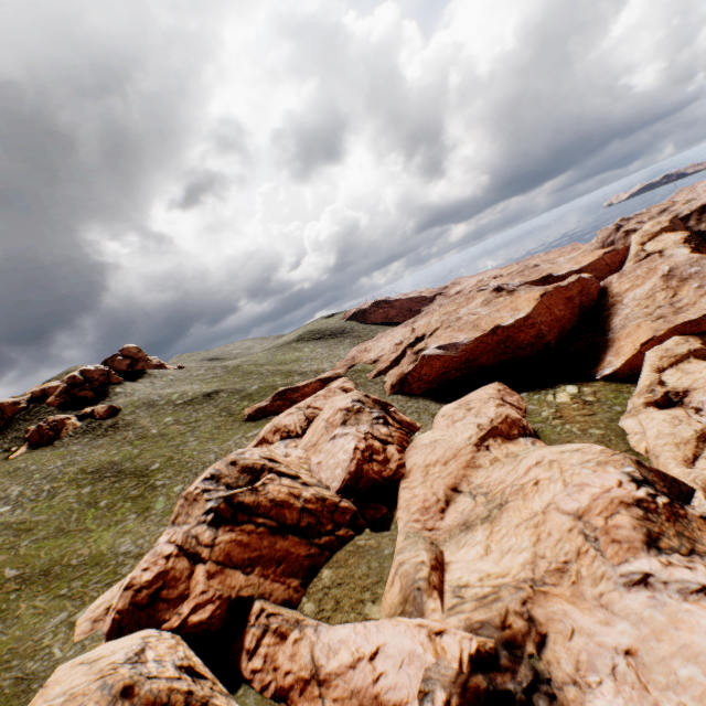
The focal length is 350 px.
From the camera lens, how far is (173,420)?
55.2 meters

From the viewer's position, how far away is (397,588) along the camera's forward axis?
21.1m

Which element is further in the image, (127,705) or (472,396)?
(472,396)

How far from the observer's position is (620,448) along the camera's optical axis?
31016 millimetres

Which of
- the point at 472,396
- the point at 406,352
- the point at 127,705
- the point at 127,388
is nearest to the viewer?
the point at 127,705

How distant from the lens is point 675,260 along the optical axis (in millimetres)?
51094

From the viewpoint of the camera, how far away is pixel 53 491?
40844 millimetres

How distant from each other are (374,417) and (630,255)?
63.7 m

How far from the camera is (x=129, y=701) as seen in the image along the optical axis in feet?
48.4

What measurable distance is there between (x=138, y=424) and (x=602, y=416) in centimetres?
6238

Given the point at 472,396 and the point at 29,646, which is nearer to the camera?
the point at 29,646

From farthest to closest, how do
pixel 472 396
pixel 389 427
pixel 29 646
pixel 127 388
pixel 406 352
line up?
pixel 127 388 > pixel 406 352 > pixel 472 396 > pixel 389 427 > pixel 29 646

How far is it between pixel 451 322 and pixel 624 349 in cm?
2418

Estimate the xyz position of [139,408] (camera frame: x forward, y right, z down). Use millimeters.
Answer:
(59594, -36036, 9405)

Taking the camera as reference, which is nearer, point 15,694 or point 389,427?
point 15,694

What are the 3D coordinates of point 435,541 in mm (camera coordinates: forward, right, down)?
(25094, 5842, 13370)

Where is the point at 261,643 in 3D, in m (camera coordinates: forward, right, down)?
(19.92, -5.14, 16.40)

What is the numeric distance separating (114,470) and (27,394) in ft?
122

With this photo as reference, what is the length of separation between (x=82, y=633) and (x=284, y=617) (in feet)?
46.9

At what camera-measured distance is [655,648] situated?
47.0 feet

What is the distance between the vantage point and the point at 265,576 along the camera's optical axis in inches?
914

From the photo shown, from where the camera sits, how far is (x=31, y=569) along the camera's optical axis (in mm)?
28844

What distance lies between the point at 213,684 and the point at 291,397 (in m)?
38.9
